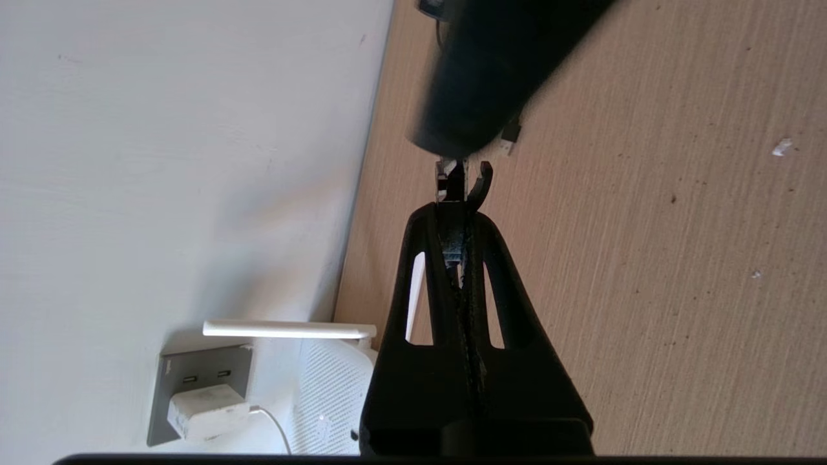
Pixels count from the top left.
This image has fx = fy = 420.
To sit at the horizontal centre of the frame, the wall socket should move right.
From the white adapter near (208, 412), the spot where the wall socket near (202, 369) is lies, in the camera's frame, 1.8 cm to the left, 3.2 cm up and 2.5 cm forward.
